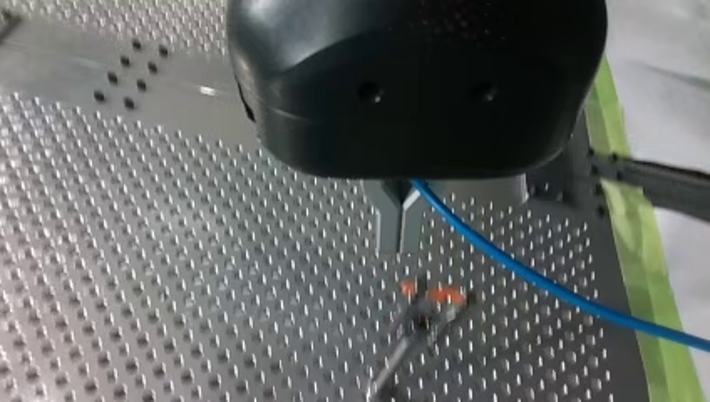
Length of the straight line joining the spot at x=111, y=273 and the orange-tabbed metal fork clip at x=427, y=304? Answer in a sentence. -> The spot at x=111, y=273 and the orange-tabbed metal fork clip at x=427, y=304 sit about 25.9 cm from each other.
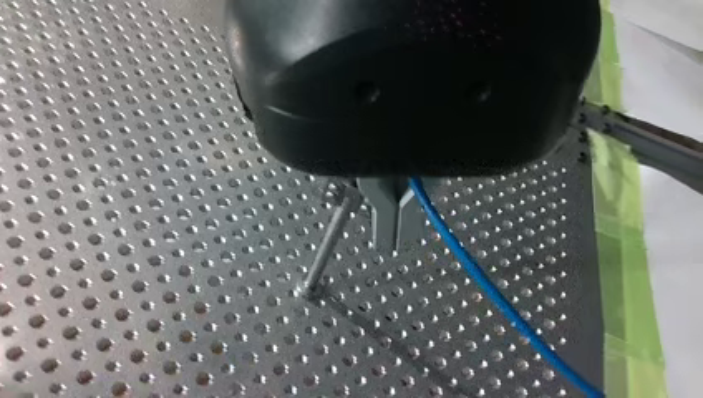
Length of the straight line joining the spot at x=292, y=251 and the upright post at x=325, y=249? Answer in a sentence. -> The spot at x=292, y=251 and the upright post at x=325, y=249 sit about 6.4 cm from each other.
